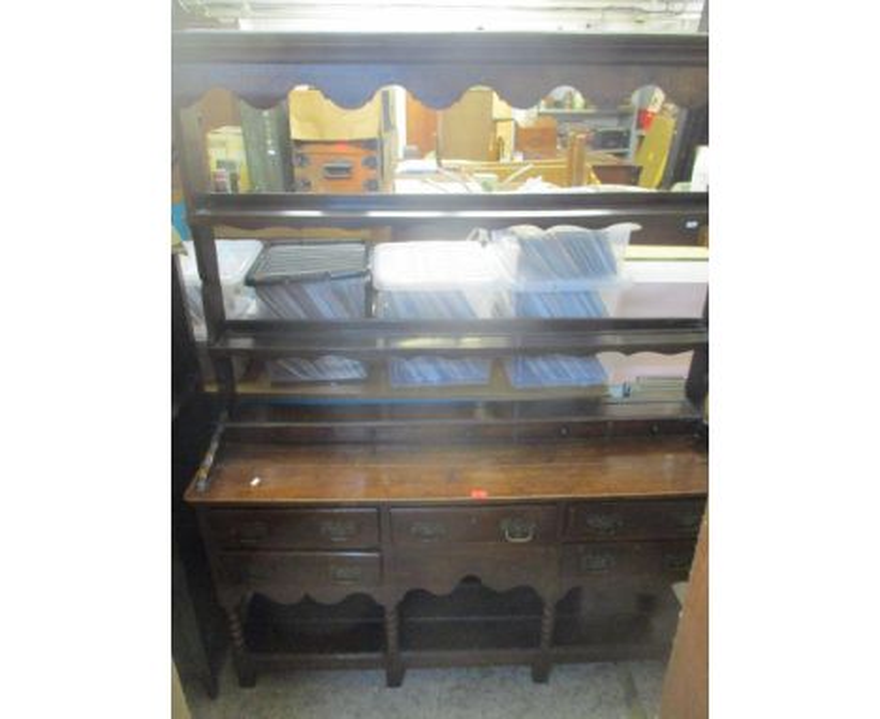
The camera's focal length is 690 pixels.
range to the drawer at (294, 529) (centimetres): 211.3
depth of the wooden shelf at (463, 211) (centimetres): 195.0
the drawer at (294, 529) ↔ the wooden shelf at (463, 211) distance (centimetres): 108.6
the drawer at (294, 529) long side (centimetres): 51.4
